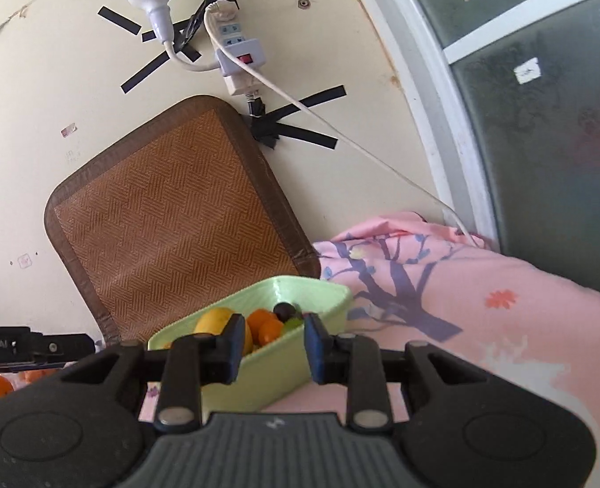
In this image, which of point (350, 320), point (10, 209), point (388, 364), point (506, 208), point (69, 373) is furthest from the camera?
point (10, 209)

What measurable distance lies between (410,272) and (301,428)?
320mm

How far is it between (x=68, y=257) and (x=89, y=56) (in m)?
0.359

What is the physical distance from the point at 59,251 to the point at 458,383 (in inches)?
23.64

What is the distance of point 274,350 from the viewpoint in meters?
0.219

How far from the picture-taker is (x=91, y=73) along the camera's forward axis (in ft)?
1.406

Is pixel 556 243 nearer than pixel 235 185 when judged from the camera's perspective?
Yes

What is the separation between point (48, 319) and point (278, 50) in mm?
645

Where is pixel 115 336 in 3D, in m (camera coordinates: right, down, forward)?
(-0.317, 0.162, 0.493)

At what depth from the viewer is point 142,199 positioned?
0.466m

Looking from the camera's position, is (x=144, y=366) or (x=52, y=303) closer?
(x=144, y=366)

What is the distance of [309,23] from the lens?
46.9 cm

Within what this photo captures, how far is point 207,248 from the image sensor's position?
0.484 metres

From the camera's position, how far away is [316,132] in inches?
19.79

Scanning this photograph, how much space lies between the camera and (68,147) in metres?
0.446

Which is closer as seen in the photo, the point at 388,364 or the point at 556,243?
the point at 388,364

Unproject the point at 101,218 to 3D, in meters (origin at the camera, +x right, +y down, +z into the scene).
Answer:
(-0.318, -0.041, 0.462)

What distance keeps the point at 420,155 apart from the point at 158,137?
0.430 meters

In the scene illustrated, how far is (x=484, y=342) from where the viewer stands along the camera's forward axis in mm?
208

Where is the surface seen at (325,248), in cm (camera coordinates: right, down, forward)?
(3.9, 0.6, 50.0)

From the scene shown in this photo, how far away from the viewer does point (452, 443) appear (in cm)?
4.7

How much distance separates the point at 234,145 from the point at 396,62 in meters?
0.307

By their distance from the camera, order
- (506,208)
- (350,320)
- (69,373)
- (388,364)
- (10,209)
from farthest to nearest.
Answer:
(10,209) → (506,208) → (350,320) → (388,364) → (69,373)
